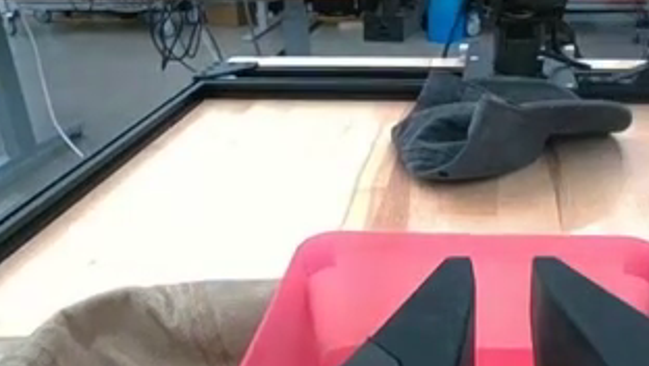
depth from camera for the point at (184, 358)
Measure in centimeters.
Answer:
The depth is 35.5 centimeters.
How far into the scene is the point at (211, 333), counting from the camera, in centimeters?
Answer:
35.7 centimeters, roughly.
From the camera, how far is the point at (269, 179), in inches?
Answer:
Approximately 24.1 inches.
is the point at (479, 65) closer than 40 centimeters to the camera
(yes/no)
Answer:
no
